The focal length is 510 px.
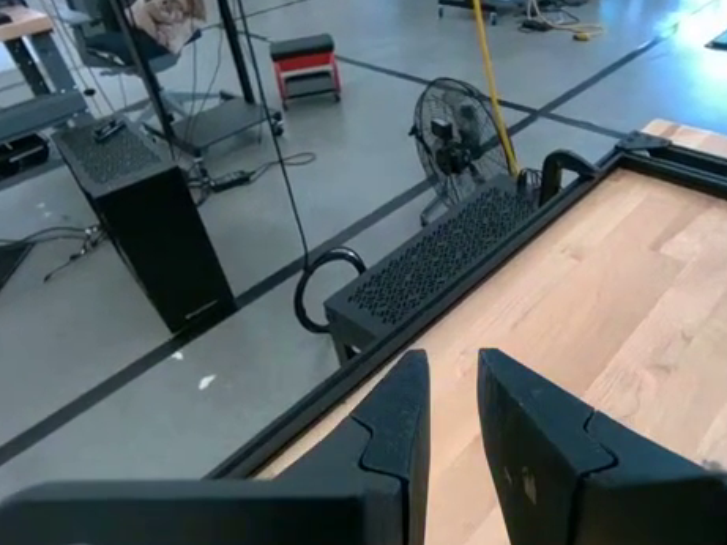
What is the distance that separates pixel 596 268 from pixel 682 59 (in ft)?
11.271

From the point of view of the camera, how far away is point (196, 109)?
3.214 meters

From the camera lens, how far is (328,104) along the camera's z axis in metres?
3.227

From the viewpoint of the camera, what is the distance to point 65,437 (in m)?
1.564

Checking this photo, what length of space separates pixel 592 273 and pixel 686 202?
0.203m

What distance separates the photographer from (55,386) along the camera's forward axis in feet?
5.658

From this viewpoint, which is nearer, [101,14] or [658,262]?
[658,262]

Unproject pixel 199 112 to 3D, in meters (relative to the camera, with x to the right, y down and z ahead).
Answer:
(-0.950, -0.934, 3.058)

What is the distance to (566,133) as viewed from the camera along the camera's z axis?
8.591ft

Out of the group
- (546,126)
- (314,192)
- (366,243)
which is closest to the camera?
(366,243)

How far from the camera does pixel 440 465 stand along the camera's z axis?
41.2 cm

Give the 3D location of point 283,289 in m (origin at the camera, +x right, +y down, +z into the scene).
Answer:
(-0.300, 0.064, 1.968)

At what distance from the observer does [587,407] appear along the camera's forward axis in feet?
0.245

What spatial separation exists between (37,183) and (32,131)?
2.190 feet

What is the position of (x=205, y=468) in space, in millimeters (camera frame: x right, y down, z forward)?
(-427, 536, 1418)

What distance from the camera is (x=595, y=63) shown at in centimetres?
325.2

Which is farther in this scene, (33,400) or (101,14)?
(101,14)

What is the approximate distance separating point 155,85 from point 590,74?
254.4cm

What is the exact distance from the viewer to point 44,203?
2705 mm

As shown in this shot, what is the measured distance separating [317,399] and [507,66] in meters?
3.440

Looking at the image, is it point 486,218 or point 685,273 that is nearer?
point 685,273

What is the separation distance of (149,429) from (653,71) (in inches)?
131.91

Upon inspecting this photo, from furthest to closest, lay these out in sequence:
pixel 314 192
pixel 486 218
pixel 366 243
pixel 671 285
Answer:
pixel 314 192
pixel 366 243
pixel 486 218
pixel 671 285
